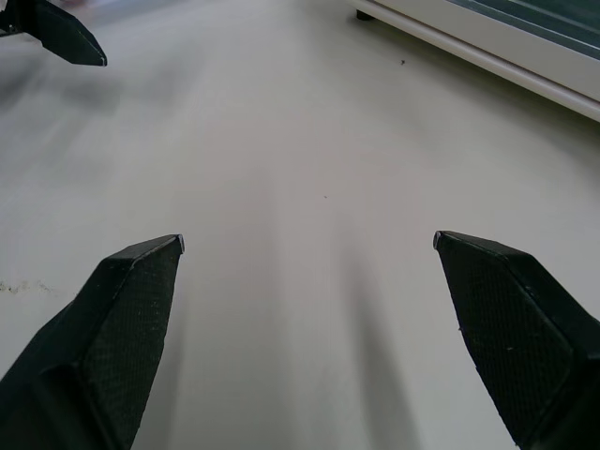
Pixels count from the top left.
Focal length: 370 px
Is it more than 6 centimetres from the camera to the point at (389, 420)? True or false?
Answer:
True
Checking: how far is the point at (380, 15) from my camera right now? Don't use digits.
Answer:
Twenty-seven centimetres
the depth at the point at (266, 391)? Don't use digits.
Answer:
Fourteen centimetres
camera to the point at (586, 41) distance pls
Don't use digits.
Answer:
Twenty centimetres
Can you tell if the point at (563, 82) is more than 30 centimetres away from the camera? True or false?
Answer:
False
